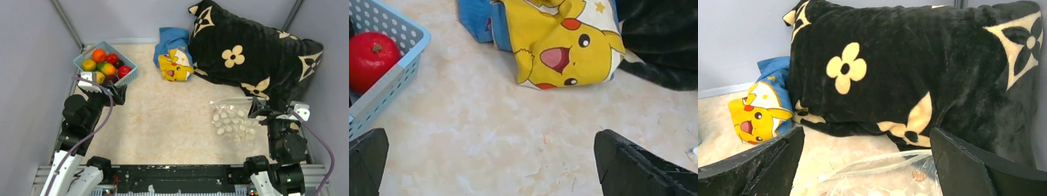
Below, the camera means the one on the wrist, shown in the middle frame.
- How far is the fingertip position from the yellow cartoon plush at column 562, row 47?
- 35.8 centimetres
